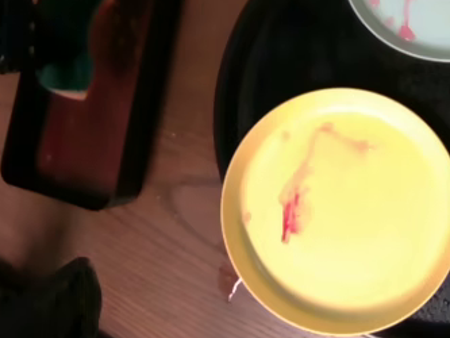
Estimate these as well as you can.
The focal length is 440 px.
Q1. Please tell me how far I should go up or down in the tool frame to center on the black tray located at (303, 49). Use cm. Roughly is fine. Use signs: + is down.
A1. 3

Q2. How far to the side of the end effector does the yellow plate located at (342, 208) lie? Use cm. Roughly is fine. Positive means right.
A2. 6

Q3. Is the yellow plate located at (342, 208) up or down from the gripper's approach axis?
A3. down

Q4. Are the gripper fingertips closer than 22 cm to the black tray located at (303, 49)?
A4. No

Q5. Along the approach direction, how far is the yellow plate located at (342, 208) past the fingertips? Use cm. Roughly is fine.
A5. 22

